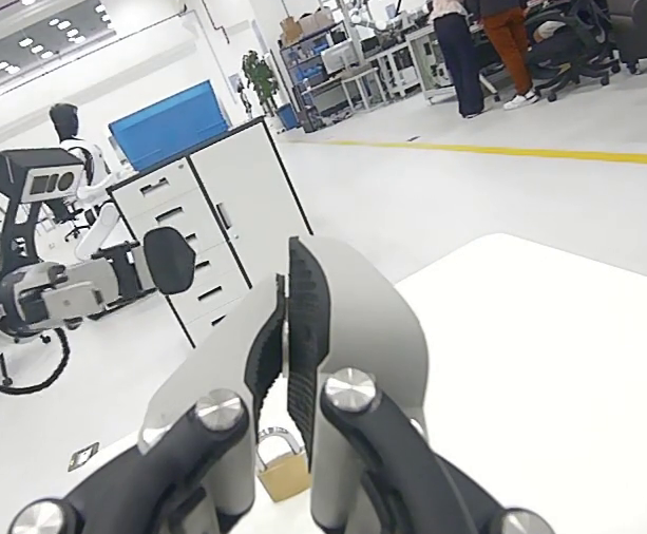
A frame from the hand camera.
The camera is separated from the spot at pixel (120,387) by 2.49 meters.
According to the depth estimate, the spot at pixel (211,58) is 6.57 meters from the camera.
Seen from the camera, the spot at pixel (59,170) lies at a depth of 0.38 meters.
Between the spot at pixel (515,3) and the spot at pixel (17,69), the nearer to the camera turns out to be the spot at pixel (515,3).
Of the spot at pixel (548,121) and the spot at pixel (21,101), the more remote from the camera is the spot at pixel (21,101).
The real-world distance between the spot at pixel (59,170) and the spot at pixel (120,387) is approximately 2.38 meters.
